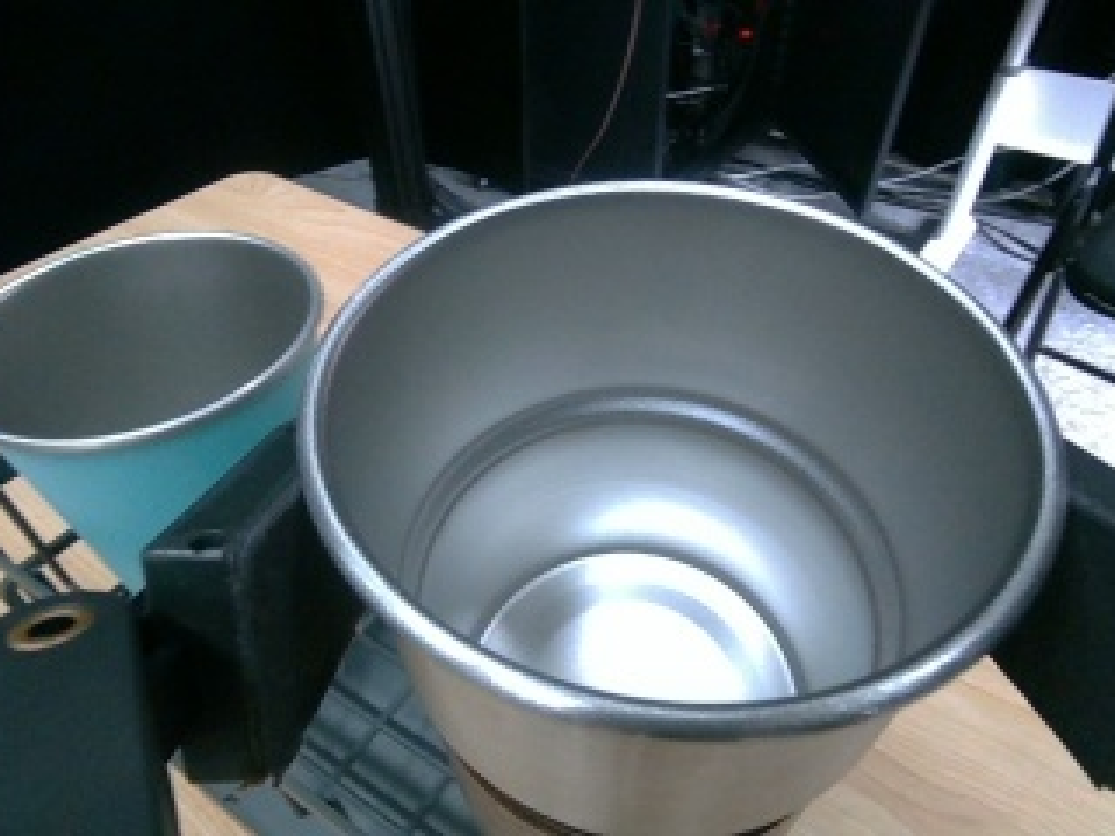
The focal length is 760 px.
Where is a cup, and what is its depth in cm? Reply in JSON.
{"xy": [120, 370], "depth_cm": 21.7}
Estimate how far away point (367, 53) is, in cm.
140.1
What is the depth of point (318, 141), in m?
1.491
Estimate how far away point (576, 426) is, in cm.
11.5
